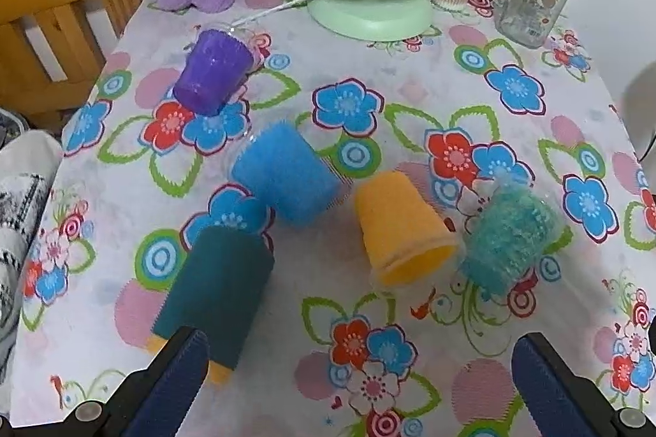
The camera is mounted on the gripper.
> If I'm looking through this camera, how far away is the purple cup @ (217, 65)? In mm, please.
349mm.
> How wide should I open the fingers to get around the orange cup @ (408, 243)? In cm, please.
6.0cm.
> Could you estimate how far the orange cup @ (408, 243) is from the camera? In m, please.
0.265m.
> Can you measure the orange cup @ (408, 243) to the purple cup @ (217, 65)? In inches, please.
10.1in.
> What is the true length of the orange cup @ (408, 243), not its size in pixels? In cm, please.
9.1cm.
